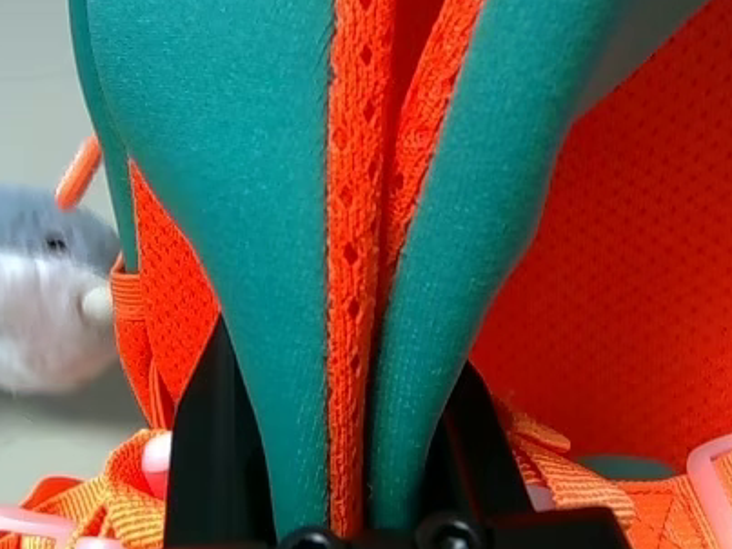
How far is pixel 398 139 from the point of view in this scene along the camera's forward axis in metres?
0.064

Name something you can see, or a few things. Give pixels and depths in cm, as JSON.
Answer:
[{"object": "strap", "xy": [349, 166], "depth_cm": 6.4}]

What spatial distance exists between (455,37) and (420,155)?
1.0 centimetres

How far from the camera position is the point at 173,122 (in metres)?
0.067

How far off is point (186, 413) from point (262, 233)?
0.032m

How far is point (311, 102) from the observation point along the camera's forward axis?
0.063 meters

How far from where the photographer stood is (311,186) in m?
0.065

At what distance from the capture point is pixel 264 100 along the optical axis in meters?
0.063

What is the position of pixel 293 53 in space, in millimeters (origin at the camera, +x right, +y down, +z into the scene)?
(-6, -19, 62)

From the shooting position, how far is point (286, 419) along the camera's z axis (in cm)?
7.5

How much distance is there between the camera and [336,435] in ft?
0.245

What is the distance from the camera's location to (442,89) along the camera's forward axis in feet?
0.203

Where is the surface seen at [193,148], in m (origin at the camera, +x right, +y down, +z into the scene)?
(-0.017, -0.012, 0.067)

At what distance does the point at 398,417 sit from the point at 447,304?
1.4 centimetres
